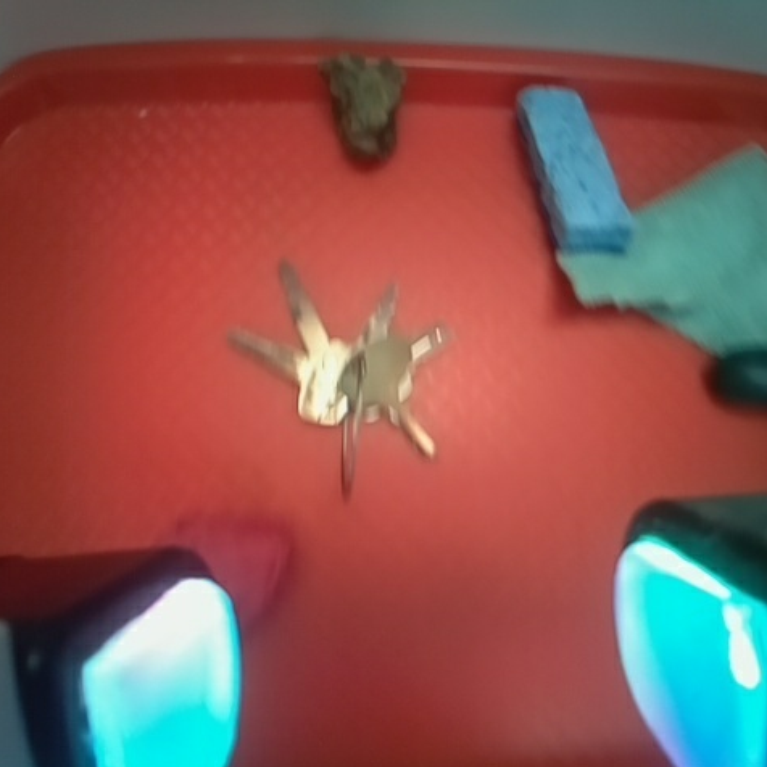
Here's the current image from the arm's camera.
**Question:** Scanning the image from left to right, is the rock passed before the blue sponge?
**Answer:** Yes

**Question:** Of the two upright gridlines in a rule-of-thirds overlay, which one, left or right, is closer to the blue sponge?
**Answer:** Right

